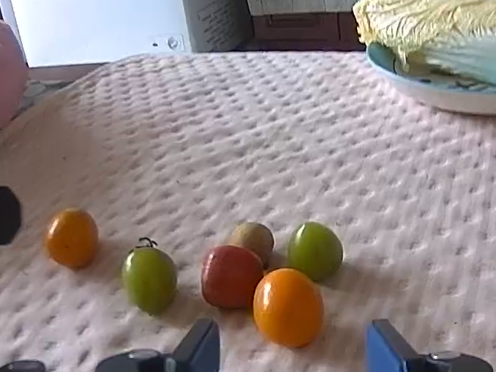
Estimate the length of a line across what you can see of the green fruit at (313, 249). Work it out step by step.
Real size ≈ 2.7 cm
Endpoints: (292, 236), (339, 265)
Size in pixels = √((339 − 292)² + (265 − 236)²) = 55 px
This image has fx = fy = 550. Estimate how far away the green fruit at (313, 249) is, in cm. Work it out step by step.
Depth = focal length × real size ÷ size in pixels = 550 × 2.7 ÷ 55 = 27.0 cm
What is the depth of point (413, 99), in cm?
41.9
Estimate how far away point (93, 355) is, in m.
0.24
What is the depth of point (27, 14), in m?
1.94
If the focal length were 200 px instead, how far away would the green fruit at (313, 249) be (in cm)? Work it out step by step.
Depth = focal length × real size ÷ size in pixels = 200 × 2.7 ÷ 55 = 9.8 cm
